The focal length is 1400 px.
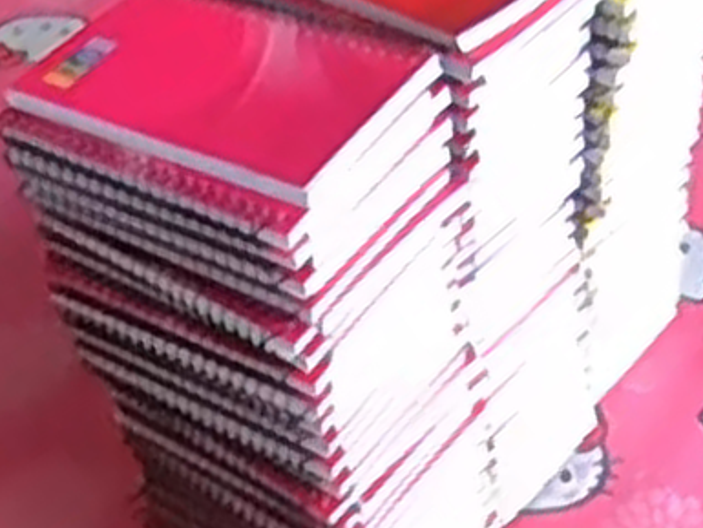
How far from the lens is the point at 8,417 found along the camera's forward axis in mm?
798

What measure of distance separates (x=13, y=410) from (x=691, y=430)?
375 mm

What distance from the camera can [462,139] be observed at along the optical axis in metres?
0.515

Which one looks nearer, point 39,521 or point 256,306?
point 256,306

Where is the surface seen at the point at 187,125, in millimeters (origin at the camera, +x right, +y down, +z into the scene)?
(-55, -47, 474)

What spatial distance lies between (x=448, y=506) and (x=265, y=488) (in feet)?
0.323

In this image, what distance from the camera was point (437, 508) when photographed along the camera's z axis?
23.85 inches

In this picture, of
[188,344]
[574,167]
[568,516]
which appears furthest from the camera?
[568,516]

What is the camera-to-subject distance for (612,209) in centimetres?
65.0

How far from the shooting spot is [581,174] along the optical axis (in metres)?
0.619

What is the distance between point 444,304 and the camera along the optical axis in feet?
1.819

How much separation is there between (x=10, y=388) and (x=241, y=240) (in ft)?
1.315

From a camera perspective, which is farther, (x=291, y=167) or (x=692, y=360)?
(x=692, y=360)

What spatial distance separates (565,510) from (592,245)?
0.138 meters

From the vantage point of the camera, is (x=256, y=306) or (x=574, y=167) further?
(x=574, y=167)

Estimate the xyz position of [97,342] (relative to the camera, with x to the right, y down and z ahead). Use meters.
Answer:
(-0.100, 0.031, 0.560)

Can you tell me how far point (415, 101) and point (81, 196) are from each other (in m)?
0.124

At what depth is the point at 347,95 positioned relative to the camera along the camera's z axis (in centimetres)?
47.2

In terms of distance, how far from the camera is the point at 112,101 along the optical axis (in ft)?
1.611

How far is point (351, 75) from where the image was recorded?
48.0 centimetres

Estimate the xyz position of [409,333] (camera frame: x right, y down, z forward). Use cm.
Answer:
(2.3, 2.7, 54.0)

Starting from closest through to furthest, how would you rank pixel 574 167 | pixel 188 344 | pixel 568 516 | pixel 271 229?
1. pixel 271 229
2. pixel 188 344
3. pixel 574 167
4. pixel 568 516

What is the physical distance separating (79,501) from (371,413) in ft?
0.906
